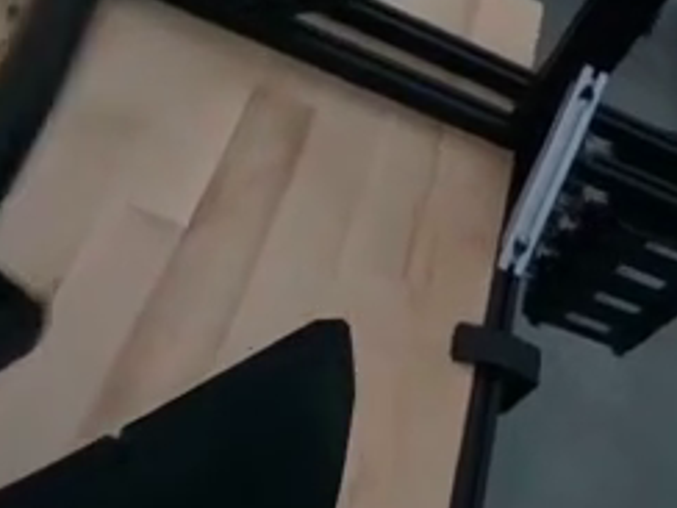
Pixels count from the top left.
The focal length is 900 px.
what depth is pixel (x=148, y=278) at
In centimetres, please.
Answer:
55.3 cm
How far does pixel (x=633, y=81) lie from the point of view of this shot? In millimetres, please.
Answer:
2124 mm
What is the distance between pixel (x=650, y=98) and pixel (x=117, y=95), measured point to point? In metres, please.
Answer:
1.772 m
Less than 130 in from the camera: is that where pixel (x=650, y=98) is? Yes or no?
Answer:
yes
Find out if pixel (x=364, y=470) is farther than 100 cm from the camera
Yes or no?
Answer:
no
